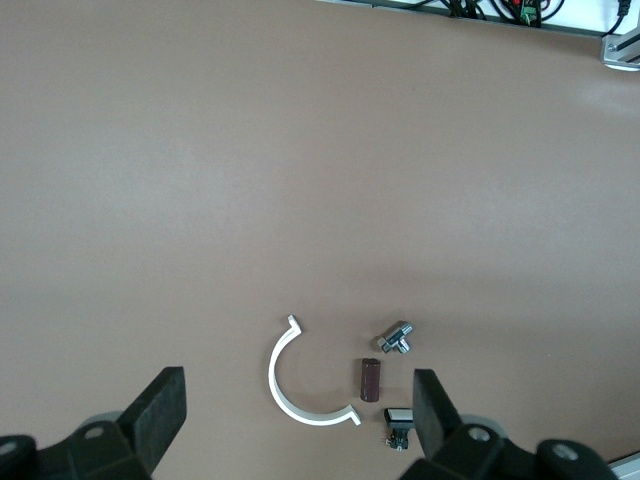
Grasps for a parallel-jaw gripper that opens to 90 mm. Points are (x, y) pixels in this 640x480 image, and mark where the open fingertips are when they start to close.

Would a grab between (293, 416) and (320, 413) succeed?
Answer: No

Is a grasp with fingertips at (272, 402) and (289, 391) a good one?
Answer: Yes

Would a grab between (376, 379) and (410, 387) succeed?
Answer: No

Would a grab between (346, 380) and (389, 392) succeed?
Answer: Yes

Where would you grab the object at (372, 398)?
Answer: [[354, 377], [383, 379]]

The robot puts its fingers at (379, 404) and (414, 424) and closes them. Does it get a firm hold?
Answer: Yes

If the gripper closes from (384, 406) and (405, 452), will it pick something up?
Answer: Yes

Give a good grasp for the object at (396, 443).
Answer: [[383, 429], [411, 427]]

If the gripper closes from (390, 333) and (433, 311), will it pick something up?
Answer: No

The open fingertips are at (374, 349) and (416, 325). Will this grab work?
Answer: Yes

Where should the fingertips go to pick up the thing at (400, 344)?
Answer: [[387, 324], [407, 355]]

